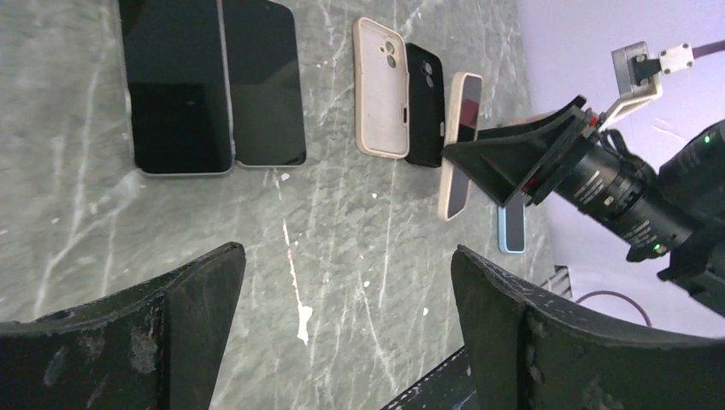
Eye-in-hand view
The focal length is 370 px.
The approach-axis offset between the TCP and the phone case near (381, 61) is 31.7 centimeters.
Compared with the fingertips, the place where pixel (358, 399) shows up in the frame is lower.
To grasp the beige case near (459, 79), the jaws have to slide right.
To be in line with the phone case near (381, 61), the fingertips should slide 2.6 centimeters to the right.
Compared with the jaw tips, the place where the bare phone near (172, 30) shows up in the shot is higher.
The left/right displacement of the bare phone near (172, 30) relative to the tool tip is 13.3 centimeters to the left.
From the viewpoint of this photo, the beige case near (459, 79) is 34.6 centimeters away.
